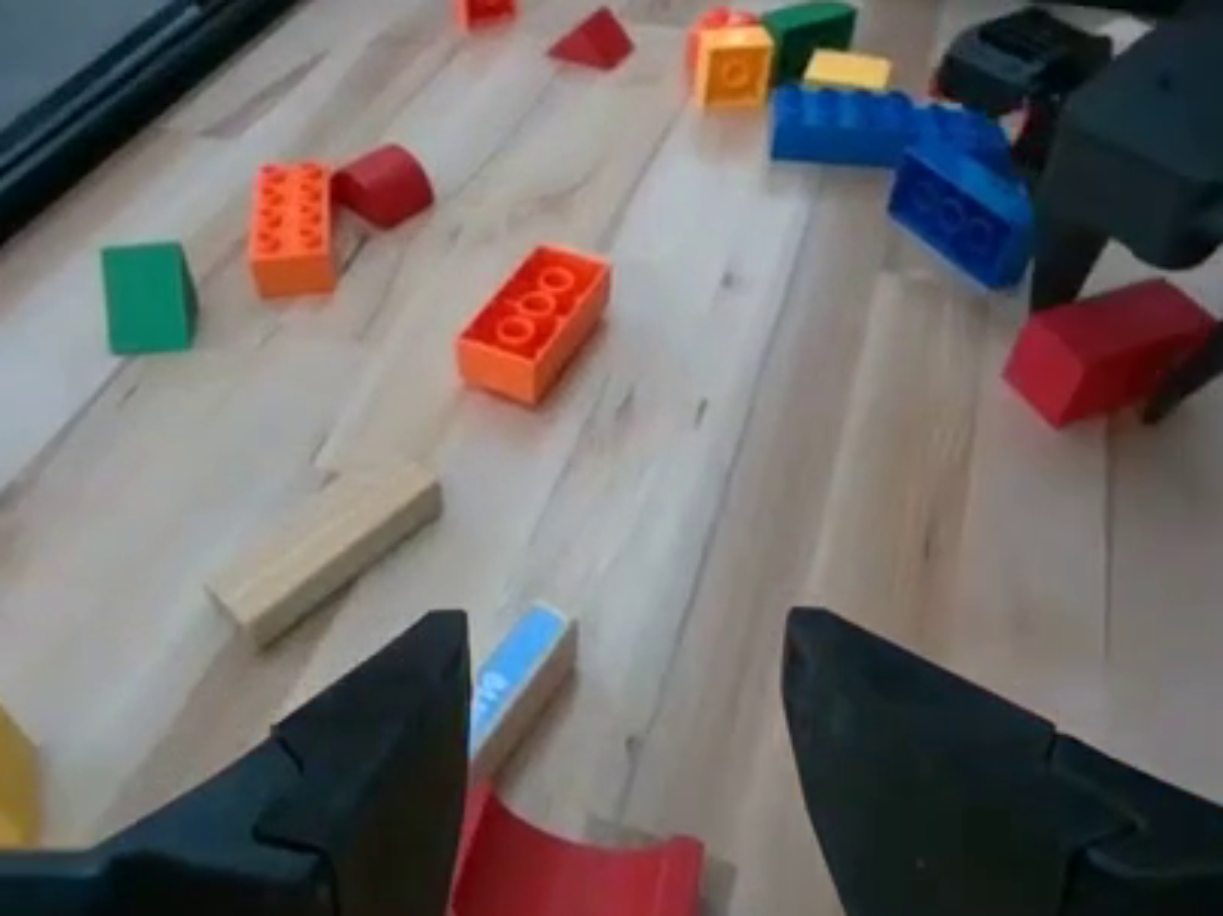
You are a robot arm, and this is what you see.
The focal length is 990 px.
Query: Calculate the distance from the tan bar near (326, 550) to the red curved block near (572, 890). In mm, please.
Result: They're about 122 millimetres apart.
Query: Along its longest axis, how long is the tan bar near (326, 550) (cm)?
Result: My estimate is 7.6 centimetres.
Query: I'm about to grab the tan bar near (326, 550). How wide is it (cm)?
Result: Roughly 3.0 centimetres.
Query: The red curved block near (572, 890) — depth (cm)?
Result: Looks like 23.2 centimetres.
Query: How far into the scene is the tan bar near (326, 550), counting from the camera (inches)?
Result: I'd estimate 11.6 inches.
